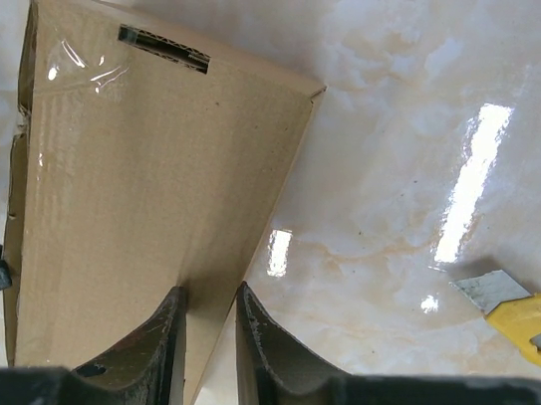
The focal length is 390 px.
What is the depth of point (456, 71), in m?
0.137
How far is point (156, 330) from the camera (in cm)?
9.8
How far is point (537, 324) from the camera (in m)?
0.153
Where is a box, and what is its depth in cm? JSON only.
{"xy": [162, 133], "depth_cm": 12.5}
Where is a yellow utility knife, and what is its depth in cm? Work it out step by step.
Pixel: (513, 310)
Edge pixels: (495, 326), (528, 292)
Apparent size = √((528 - 495)² + (326 - 292)²) = 47 px
Physical size ≈ 1.9 cm
Depth = focal length × physical size / apparent size = 390 × 1.9 / 47 = 15.8 cm
